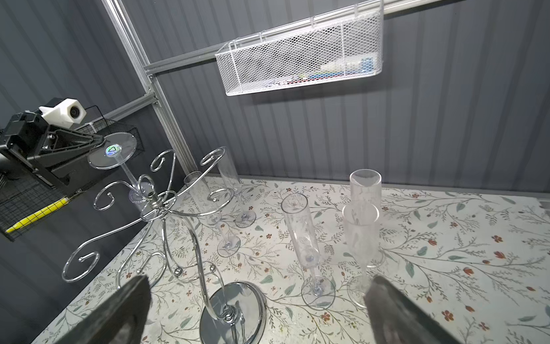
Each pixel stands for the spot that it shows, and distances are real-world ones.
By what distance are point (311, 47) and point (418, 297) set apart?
52.1cm

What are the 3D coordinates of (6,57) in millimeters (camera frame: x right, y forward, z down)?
(-686, 503, -275)

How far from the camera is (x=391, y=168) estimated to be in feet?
2.322

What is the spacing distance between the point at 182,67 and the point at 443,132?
82.9 cm

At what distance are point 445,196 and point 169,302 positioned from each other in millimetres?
762

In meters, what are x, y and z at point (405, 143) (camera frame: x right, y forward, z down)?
(0.361, 0.649, -0.076)

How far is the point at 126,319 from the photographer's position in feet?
0.240

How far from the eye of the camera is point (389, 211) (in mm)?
630

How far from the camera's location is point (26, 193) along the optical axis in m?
0.537

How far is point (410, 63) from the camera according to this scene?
1.761ft

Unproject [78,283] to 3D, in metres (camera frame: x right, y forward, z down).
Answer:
(-0.629, 0.681, 0.333)

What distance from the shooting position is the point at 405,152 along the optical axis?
66.5 centimetres

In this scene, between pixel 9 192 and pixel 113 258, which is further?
pixel 113 258

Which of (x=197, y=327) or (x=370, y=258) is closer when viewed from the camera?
(x=370, y=258)

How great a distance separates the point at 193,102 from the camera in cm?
85.1

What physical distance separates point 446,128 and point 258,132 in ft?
1.789

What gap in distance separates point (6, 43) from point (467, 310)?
1155 mm

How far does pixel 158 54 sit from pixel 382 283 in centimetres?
95.1

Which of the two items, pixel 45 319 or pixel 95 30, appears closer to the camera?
pixel 45 319

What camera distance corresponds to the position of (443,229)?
1.826ft

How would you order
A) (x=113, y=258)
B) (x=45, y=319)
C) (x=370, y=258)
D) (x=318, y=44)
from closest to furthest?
1. (x=370, y=258)
2. (x=318, y=44)
3. (x=45, y=319)
4. (x=113, y=258)

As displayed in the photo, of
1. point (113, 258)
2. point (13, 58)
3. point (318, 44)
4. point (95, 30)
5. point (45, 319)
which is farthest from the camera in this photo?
point (113, 258)

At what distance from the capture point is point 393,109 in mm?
608
